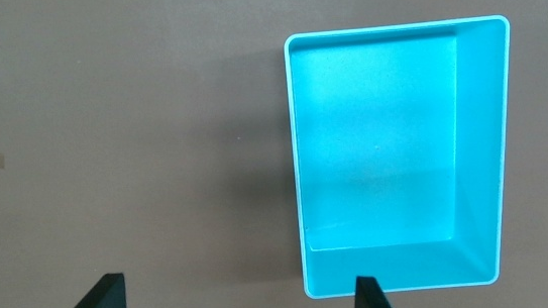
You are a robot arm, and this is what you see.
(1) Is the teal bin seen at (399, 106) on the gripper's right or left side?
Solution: Right.
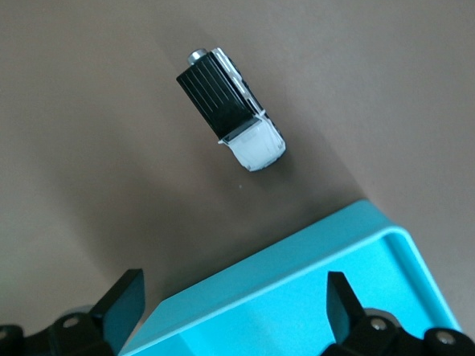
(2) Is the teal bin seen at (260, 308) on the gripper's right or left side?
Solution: Right.
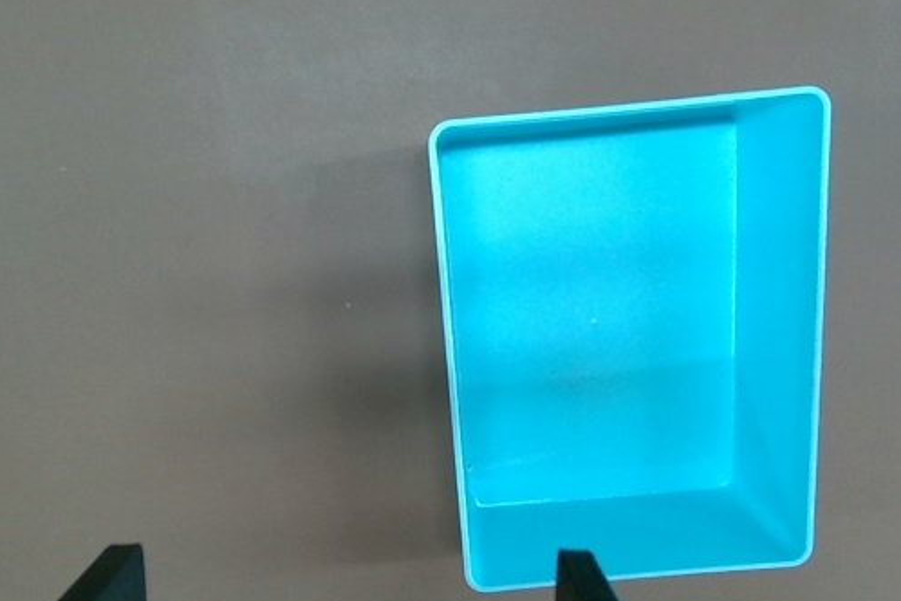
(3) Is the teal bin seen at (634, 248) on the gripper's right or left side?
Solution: Right.
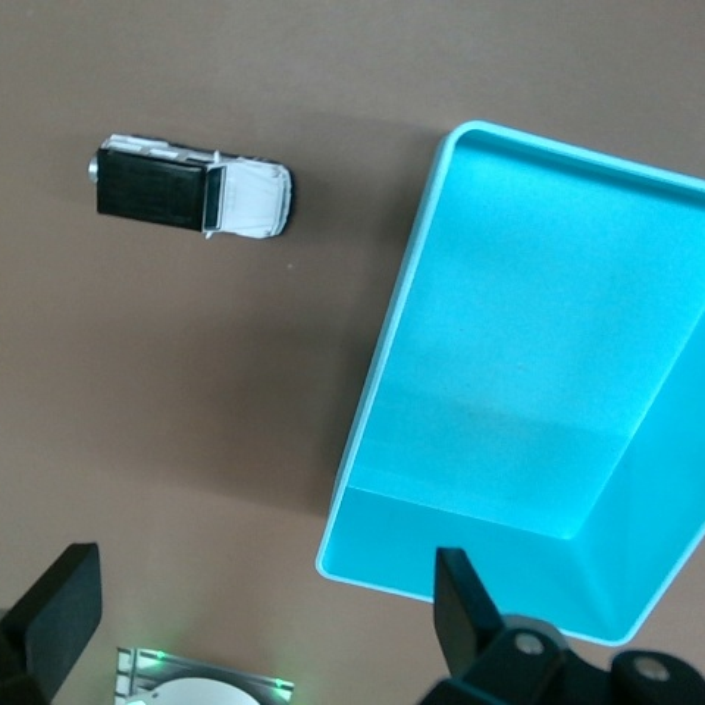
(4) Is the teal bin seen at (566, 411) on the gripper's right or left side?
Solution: Right.
